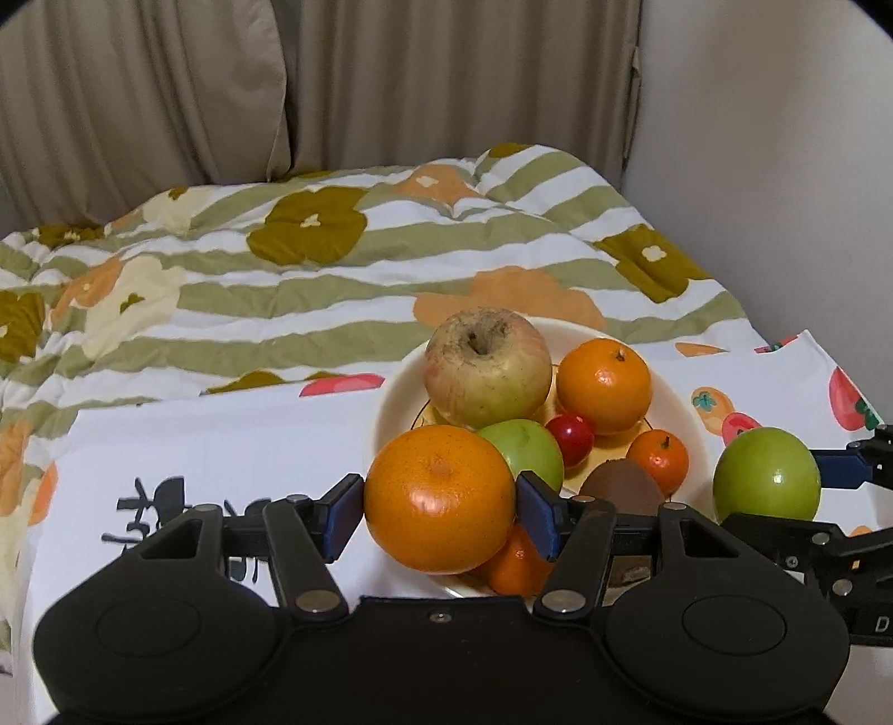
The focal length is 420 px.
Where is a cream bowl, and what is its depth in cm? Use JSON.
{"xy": [391, 402], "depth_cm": 23.3}
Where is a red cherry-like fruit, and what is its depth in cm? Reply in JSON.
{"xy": [571, 438], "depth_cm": 21.2}
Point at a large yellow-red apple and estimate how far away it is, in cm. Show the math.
Pixel: (487, 368)
Endpoints: (423, 381), (549, 352)
Apparent span = sqrt((549 - 423)**2 + (381 - 352)**2) = 129 px
Real span ~ 6.9 cm
Distance from the camera = focal length * real span / apparent span = 420 * 6.9 / 129 = 22.5 cm
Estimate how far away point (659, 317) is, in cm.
61.8
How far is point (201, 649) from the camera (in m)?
0.044
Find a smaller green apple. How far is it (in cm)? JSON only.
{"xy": [528, 452], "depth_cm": 18.5}
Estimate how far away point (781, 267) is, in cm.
66.0
